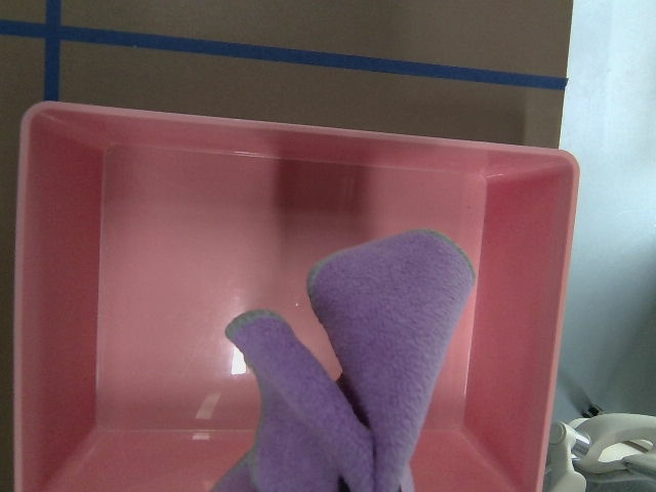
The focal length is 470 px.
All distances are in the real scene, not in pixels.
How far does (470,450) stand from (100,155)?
1.216ft

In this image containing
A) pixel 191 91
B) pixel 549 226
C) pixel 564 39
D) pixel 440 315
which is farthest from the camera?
pixel 564 39

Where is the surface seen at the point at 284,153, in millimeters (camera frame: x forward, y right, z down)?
(353, -33, -68)

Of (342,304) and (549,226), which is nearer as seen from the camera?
(342,304)

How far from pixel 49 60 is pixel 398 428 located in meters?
0.352

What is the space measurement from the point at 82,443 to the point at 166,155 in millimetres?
219

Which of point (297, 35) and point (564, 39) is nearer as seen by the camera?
point (297, 35)

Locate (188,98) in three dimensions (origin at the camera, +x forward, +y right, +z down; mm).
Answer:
(357, -106, -110)

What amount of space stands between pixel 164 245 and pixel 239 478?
0.224 meters

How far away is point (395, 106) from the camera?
379 millimetres

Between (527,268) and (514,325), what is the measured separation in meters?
0.046

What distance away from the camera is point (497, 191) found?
15.13 inches

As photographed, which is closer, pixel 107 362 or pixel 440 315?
pixel 440 315

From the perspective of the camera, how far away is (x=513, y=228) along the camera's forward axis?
363mm

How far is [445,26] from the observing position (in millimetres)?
379

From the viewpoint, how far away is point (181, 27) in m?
0.352

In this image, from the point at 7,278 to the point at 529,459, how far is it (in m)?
0.399

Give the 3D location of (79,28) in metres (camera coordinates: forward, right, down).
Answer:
(0.342, -0.181, -0.157)

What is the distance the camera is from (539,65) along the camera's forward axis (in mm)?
393

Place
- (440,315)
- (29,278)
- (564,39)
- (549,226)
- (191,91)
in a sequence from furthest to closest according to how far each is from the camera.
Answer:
(564,39), (191,91), (549,226), (29,278), (440,315)

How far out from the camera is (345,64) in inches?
14.59

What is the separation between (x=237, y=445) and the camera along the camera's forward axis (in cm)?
37.8

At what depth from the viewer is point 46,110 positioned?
0.251m
